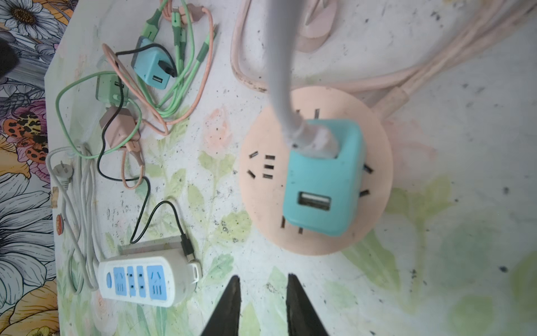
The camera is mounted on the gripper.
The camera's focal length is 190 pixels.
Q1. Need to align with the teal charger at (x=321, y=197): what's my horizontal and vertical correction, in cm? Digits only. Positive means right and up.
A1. (2.3, 5.0)

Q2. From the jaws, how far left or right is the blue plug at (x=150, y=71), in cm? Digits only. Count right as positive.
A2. -13.1

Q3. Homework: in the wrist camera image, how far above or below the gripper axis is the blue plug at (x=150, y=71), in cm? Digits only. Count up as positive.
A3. 9.3

